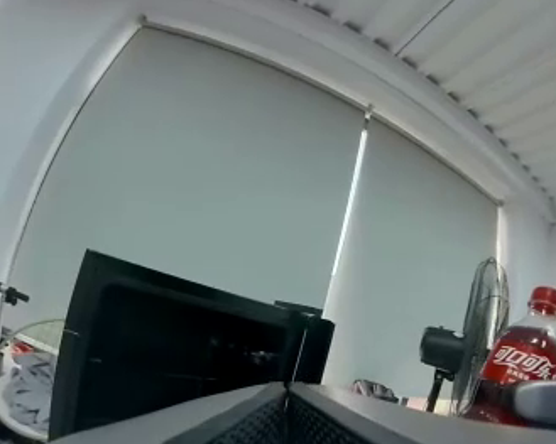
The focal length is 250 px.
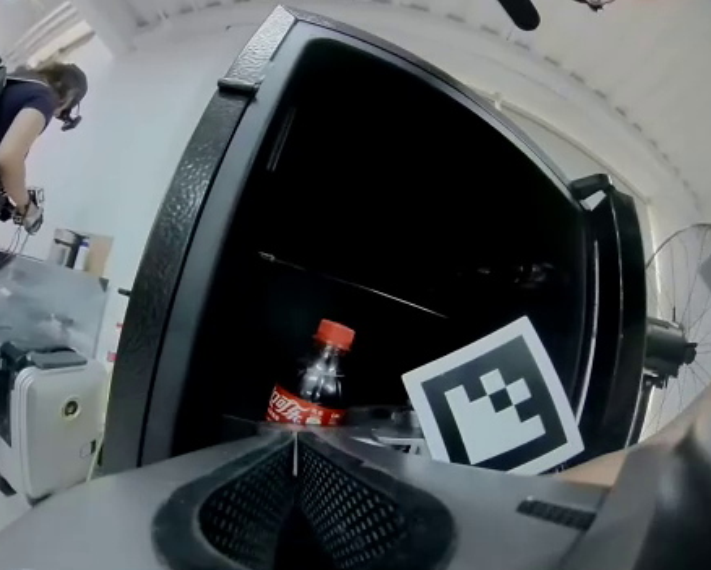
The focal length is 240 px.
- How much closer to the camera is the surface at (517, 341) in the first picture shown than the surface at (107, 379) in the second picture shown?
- 0.36 m
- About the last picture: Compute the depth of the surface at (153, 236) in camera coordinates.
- 0.08 m
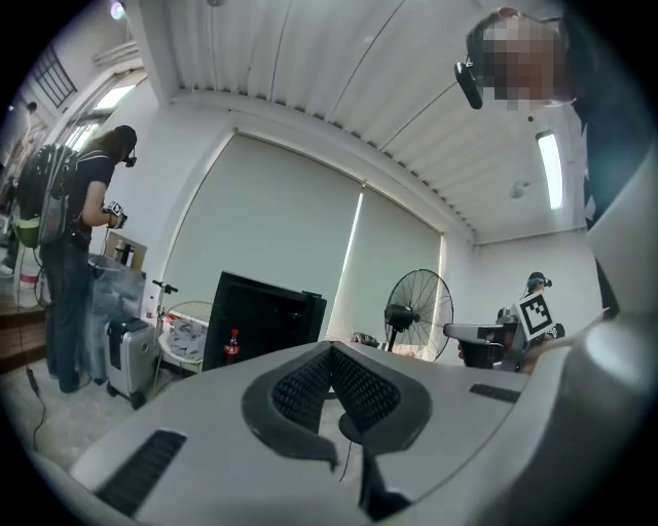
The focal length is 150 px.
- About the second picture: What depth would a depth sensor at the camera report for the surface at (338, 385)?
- 0.16 m
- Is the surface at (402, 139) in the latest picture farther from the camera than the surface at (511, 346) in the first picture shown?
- yes
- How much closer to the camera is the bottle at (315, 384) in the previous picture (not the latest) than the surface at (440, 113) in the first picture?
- 1.61 m
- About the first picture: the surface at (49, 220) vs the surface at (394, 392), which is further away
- the surface at (394, 392)
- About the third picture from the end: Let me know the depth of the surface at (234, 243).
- 1.35 m
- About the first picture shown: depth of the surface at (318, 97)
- 1.71 m
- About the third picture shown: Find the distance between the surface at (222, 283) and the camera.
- 0.43 m
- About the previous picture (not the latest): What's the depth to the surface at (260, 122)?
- 0.10 m
